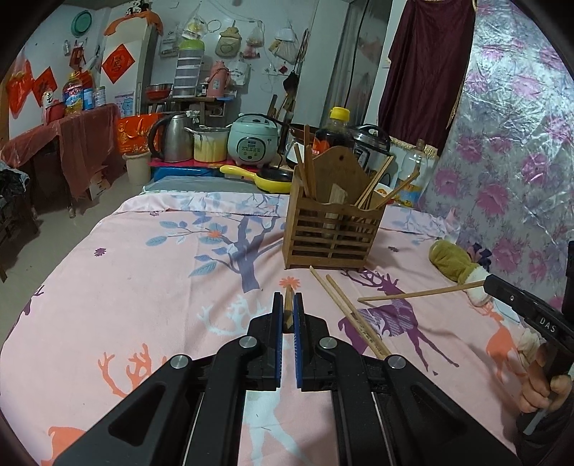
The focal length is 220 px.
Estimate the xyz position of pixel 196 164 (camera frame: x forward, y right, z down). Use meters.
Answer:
(0.825, -0.386, -0.333)

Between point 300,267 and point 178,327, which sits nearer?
point 178,327

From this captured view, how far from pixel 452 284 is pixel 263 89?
235.3 centimetres

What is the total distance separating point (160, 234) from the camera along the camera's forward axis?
0.360m

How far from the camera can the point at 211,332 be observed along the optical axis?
0.220 meters

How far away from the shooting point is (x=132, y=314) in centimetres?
20.8

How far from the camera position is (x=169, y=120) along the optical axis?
733mm

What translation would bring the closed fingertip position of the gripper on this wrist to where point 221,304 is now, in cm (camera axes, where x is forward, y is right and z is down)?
(12.8, -8.2, 3.9)

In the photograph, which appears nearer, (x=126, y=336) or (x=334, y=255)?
(x=126, y=336)

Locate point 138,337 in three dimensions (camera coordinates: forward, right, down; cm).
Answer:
(18.5, -16.4, 10.2)

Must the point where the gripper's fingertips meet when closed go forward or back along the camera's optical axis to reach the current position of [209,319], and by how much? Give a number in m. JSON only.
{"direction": "forward", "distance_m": 0.104}

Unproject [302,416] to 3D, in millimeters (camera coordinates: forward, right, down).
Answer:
(156, 13, 158)

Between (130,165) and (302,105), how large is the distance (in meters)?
1.716

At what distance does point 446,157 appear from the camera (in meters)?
0.608

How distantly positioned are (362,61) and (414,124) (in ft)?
5.381

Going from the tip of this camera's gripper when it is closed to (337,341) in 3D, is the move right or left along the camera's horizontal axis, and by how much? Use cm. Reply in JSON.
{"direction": "right", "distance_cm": 2.0}

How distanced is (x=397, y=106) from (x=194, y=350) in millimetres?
1230

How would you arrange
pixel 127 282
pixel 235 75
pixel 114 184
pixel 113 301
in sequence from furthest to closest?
pixel 235 75 → pixel 114 184 → pixel 127 282 → pixel 113 301

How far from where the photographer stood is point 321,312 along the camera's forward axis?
279 mm

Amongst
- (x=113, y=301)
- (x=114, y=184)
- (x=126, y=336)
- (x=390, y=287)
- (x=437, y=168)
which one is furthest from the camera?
(x=114, y=184)

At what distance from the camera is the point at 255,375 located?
6.7 cm

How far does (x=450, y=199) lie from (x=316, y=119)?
70.90 inches

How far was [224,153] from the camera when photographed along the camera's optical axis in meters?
0.872

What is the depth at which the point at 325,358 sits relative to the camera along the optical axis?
7.4 cm

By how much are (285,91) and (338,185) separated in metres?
2.163

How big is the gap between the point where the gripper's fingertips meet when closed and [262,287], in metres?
0.174

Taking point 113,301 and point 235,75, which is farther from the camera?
point 235,75
